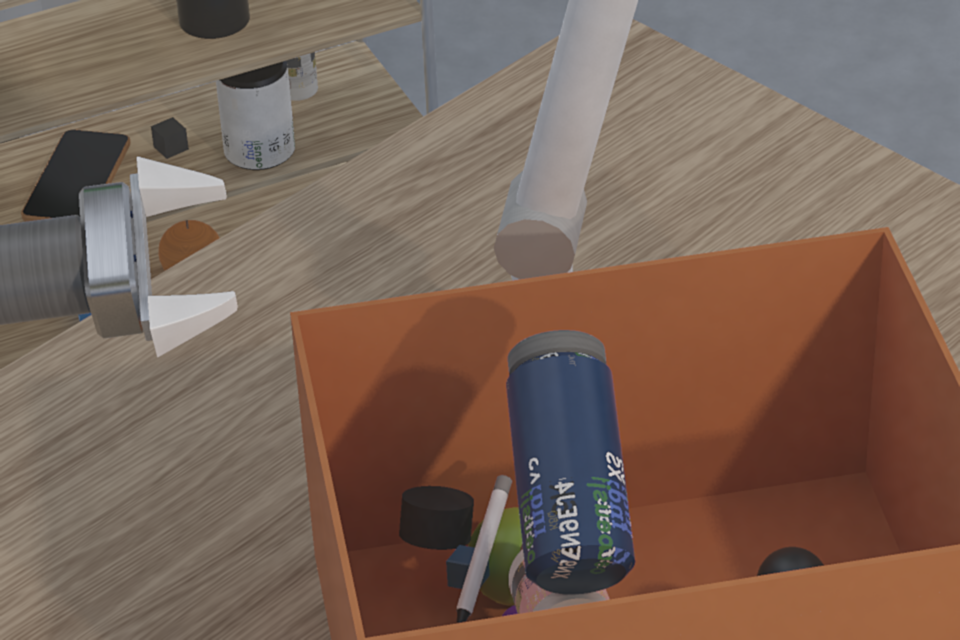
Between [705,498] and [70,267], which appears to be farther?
[705,498]

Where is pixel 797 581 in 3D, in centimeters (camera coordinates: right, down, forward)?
(18.2, 15.0, 156.9)

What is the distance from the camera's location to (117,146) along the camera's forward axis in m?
2.85

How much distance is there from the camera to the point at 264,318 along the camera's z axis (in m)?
2.11

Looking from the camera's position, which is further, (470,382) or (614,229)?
(614,229)

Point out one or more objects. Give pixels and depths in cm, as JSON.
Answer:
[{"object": "jar", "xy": [568, 464], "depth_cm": 162.8}]

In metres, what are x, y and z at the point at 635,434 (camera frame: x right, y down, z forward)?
(0.107, 0.079, 1.882)

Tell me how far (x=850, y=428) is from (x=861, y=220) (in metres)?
0.30

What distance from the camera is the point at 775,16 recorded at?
3.81 m

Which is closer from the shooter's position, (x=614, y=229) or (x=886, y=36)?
(x=614, y=229)

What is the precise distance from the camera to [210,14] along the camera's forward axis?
8.984 ft

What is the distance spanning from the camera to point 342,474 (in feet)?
6.09

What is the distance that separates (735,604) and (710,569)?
305mm

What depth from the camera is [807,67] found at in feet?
12.18

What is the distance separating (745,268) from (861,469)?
219 millimetres

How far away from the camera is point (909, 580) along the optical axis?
158.6 centimetres

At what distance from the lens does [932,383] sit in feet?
5.73

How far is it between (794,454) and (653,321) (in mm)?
174
